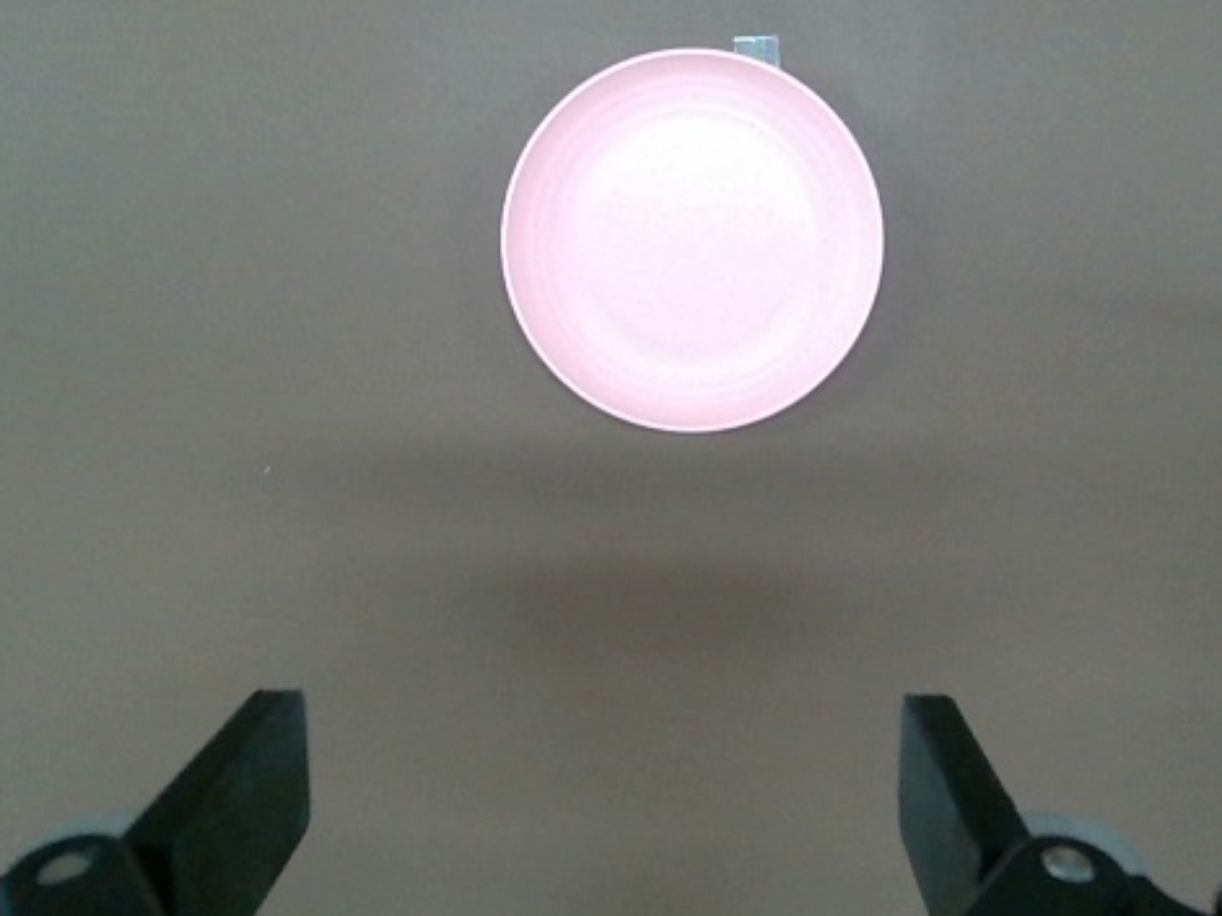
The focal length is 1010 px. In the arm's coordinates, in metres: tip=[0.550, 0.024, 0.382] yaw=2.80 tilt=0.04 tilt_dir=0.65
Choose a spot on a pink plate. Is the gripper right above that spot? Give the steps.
Pink plate: pixel (694, 206)
Going straight down, the gripper lands at: (665, 367)
Error right in the picture ≈ 0.017 m
Error up in the picture ≈ 0.086 m
Picture right, in the arm's axes = (cos(yaw), sin(yaw)) = (cos(2.80), sin(2.80)) = (-0.942, 0.335)
Picture up, in the arm's axes = (-sin(yaw), cos(yaw)) = (-0.335, -0.942)
Move = error right × picture right + error up × picture up = 0.017 × (-0.942, 0.335) + 0.086 × (-0.335, -0.942) = (-0.045, -0.075) m
New position = tip + move = (0.550, 0.024) + (-0.045, -0.075) = (0.505, -0.051) m
Distance to move = √((-0.045)² + (-0.075)²) = 0.087 m
Lined up (within 0.02 m)? 0.087 ≥ 0.02, so no
